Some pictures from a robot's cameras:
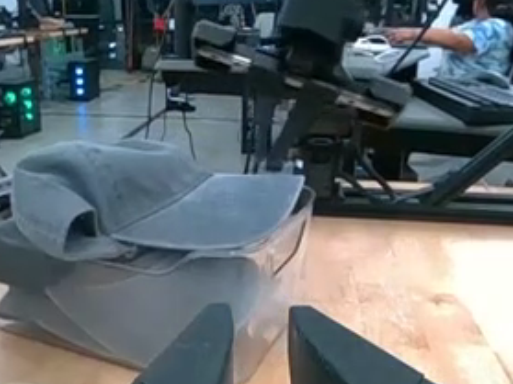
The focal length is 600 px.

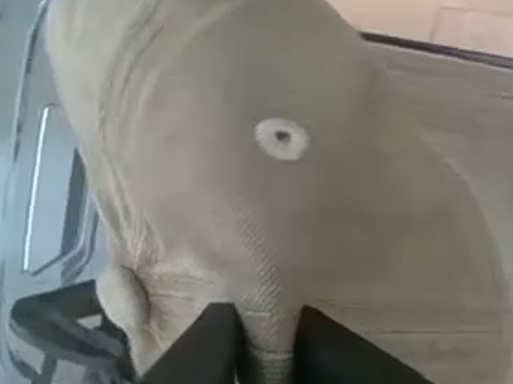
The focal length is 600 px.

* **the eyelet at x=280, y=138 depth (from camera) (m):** 0.11
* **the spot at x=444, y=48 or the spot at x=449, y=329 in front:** spot at x=449, y=329
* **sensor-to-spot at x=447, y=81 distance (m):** 0.22
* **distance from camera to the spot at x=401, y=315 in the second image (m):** 0.11
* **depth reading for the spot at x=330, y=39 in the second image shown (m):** 0.13
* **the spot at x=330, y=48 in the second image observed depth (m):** 0.12
